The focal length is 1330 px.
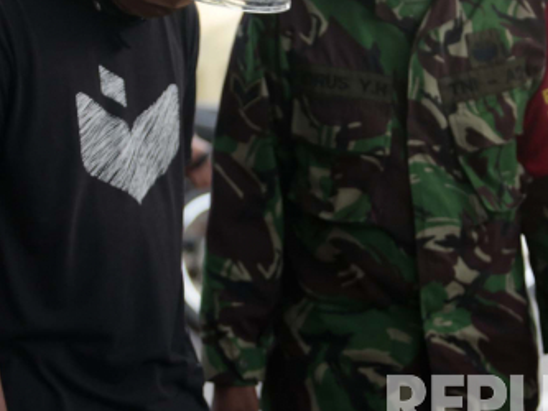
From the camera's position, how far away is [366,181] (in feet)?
8.47

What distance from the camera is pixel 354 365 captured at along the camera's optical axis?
2.61 m

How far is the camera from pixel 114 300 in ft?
7.33

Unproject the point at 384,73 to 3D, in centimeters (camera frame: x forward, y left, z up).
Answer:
(259, -22, 26)

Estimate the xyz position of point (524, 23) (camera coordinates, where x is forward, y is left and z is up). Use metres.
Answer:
(2.61, -0.50, 0.36)

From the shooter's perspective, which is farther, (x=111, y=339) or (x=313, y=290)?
(x=313, y=290)

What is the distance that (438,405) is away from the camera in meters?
2.58

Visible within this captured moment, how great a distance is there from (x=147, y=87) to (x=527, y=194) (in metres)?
0.84

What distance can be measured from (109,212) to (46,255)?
0.41ft

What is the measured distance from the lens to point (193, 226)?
258 inches

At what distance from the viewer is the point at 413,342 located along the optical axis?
8.54 feet

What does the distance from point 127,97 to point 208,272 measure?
0.53m

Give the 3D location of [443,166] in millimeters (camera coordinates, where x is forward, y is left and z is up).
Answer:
(2574, -330, 75)

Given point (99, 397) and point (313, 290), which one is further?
point (313, 290)

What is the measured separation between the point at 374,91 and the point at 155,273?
60cm

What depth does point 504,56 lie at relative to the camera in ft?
8.51

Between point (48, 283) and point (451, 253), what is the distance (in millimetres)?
798

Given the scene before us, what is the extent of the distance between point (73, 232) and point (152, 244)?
163 millimetres

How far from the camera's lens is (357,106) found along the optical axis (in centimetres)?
258

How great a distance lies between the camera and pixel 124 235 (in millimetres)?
2249

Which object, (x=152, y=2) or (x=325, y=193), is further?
(x=325, y=193)
